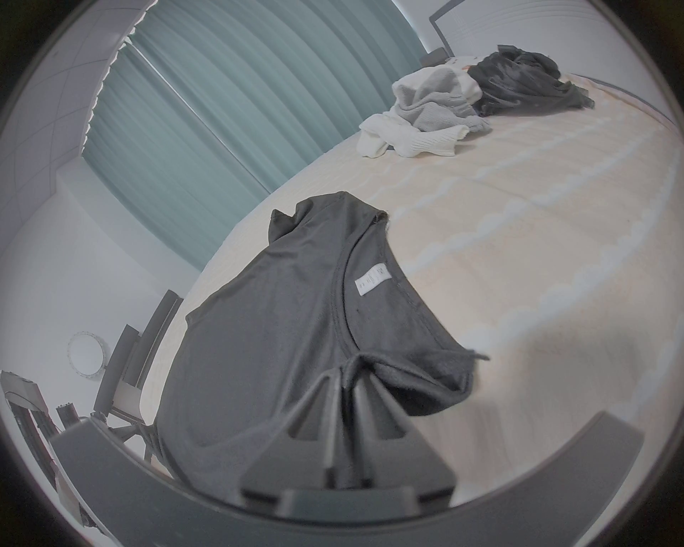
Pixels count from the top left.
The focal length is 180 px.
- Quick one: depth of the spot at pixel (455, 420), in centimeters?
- 7.0 cm
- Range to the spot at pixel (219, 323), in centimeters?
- 30.8 cm
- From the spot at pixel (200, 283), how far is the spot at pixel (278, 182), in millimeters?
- 1121 mm
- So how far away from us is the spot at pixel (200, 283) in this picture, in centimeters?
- 82.4 cm
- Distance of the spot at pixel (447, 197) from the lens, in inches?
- 6.7 in
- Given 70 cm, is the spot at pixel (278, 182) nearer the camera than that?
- no
